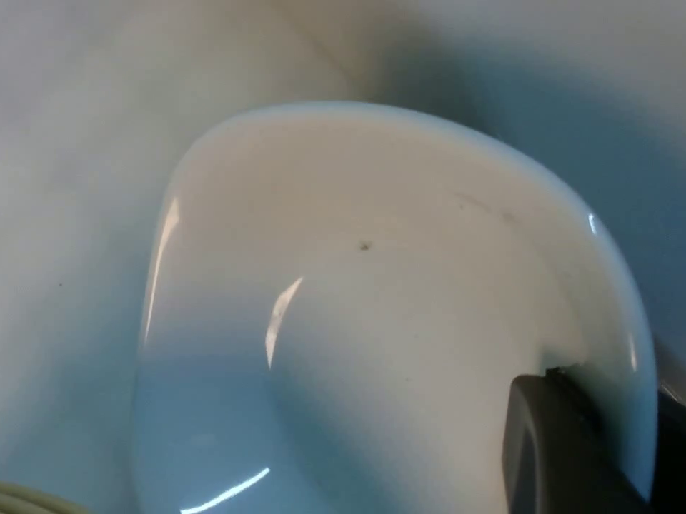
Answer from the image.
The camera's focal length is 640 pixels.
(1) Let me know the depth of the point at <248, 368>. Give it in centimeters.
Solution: 17.3 cm
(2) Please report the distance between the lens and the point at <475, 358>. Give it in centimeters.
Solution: 15.0 cm
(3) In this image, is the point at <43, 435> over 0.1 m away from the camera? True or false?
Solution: true
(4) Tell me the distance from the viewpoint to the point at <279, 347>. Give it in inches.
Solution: 6.7 in
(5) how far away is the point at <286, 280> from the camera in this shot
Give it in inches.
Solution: 6.6 in
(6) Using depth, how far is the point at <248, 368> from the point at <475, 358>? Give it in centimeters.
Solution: 6.1 cm
